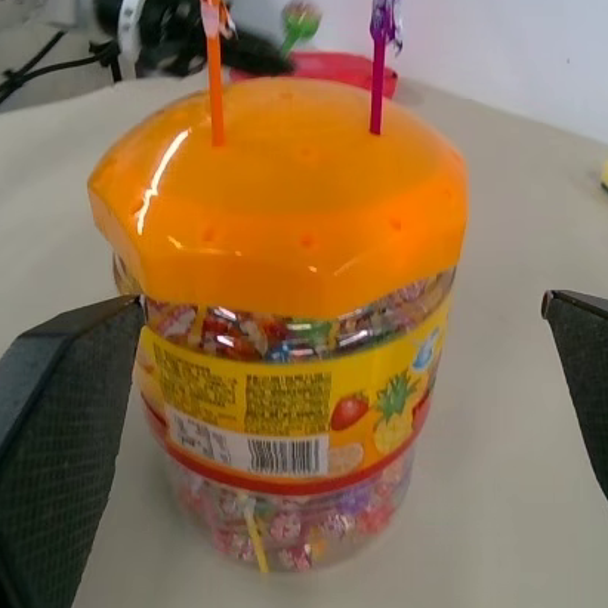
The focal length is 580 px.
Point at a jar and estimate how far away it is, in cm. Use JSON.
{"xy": [289, 253], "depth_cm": 15.3}
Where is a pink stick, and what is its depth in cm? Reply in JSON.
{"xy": [380, 43], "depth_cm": 17.1}
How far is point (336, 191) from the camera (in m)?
0.16
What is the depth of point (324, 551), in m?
0.24
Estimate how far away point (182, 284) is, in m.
0.16
